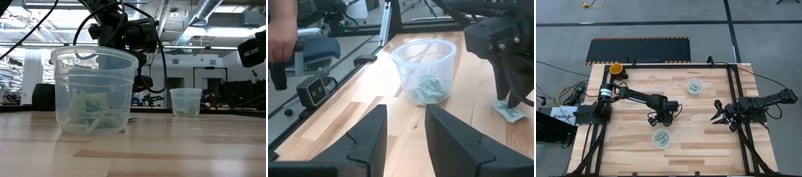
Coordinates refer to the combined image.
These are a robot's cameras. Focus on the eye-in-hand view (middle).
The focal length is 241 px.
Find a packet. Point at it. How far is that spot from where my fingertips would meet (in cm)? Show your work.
Where the fingertips would meet: at (406, 112), depth: about 10.9 cm
Packet: at (508, 113), depth: about 33.9 cm
Forward = object depth - fingertip depth = 33.9 - 10.9 = 23.0 cm
Right of the fingertips: about 16.8 cm
Down from the fingertips: about 4.0 cm
Straight-line distance = sqrt(forward^2 + right^2 + down^2) = sqrt(23.0^2 + 16.8^2 + 4.0^2) = 28.8 cm
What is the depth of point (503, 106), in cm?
35.5
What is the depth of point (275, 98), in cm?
238.9
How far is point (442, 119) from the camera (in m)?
0.088
